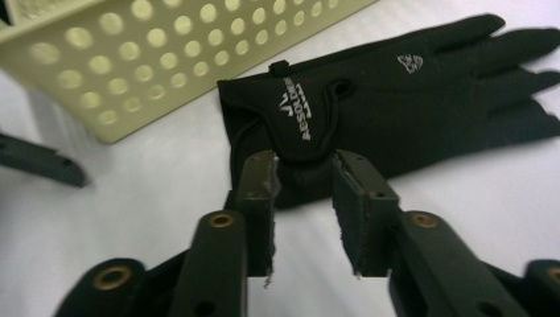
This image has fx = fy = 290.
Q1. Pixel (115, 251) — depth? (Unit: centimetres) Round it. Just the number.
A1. 15

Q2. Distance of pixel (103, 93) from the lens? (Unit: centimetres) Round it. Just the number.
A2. 15

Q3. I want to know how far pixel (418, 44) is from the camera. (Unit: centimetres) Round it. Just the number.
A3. 18

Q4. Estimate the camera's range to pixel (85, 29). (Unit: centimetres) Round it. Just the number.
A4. 12

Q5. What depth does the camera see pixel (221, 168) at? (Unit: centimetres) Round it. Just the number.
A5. 17

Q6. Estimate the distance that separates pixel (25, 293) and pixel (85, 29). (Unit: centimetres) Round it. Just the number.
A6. 13

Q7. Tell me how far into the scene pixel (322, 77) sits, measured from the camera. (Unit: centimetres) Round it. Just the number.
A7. 17

